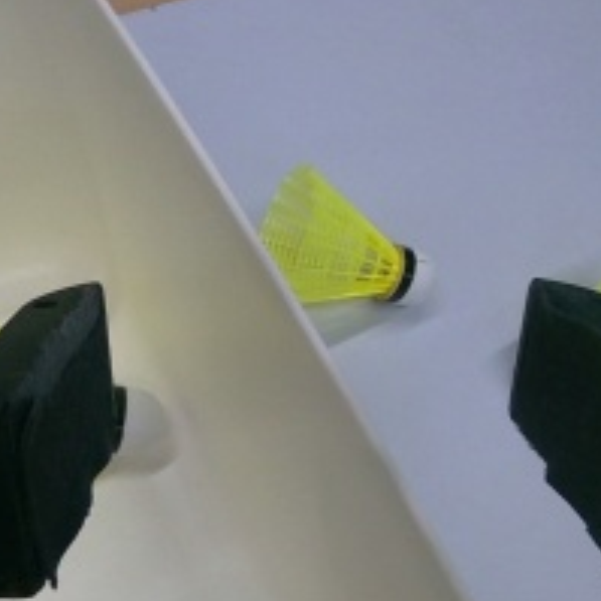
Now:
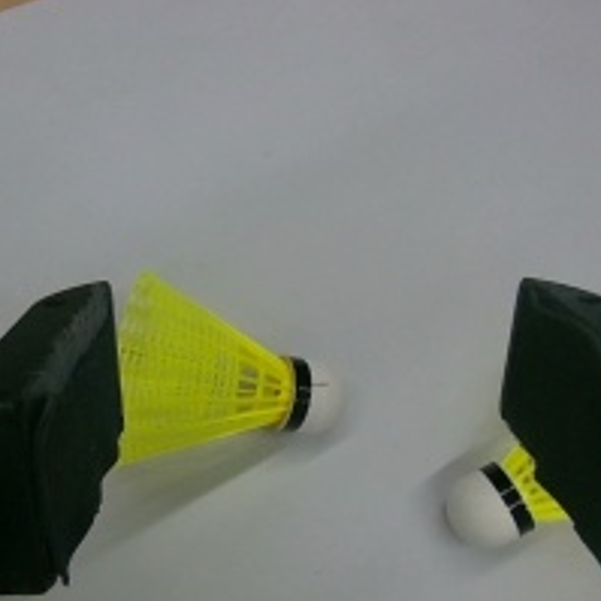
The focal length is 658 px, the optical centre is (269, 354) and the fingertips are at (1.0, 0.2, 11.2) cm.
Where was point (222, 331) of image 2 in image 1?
[357, 221]
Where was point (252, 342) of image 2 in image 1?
[376, 232]
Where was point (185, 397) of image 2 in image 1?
[324, 271]
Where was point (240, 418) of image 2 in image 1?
[363, 285]
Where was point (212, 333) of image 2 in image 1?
[350, 222]
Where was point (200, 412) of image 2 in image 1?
[332, 284]
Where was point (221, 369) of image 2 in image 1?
[353, 252]
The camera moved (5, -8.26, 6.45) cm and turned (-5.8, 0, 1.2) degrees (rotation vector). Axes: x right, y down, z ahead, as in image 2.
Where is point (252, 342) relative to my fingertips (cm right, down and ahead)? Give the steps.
In image 1: (376, 232)
Lens distortion: small
Without the rotation = (376, 232) rotated by (5.8, 0, -1.2) degrees = (375, 159)
Parallax in y = 159 - 342 = -183 px
Pixels from centre = 159 - 354 = -195 px
Depth = (focal length * move down - pixels from centre * move ahead) / parallax = (658 * (-8.26) - (-195) * 6.45) / (-183) = (-5435.08 - (-1257.75)) / (-183) = -4177.33 / (-183) = 22.8 cm
Right of the camera = (x - centre x) * depth / focal length = (252 - 269) * 22.8 / 658 = -0.6 cm
Down from the camera = (y - centre y) * depth / focal length = (342 - 354) * 22.8 / 658 = -0.4 cm
Offset = (right, down, depth) - fingertips = (-0.6, -0.4, 22.8) - (1.0, 0.2, 11.2) = (-1.6, -0.6, 11.6) cm
Between the fingers? no
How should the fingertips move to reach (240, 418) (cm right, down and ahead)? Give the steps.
In image 1: (363, 285)
Lens distortion: small
Without the rotation = (363, 285) rotated by (5.8, 0, -1.2) degrees = (362, 215)
Parallax in y = 215 - 418 = -203 px
Pixels from centre = 215 - 354 = -139 px
Depth = (focal length * move down - pixels from centre * move ahead) / parallax = (658 * (-8.26) - (-139) * 6.45) / (-203) = (-5435.08 - (-896.55)) / (-203) = -4538.53 / (-203) = 22.4 cm
Right of the camera = (x - centre x) * depth / focal length = (240 - 269) * 22.4 / 658 = -1.0 cm
Down from the camera = (y - centre y) * depth / focal length = (418 - 354) * 22.4 / 658 = 2.2 cm
Offset = (right, down, depth) - fingertips = (-1.0, 2.2, 22.4) - (1.0, 0.2, 11.2) = (-2.0, 2.0, 11.2) cm
Between the fingers? no
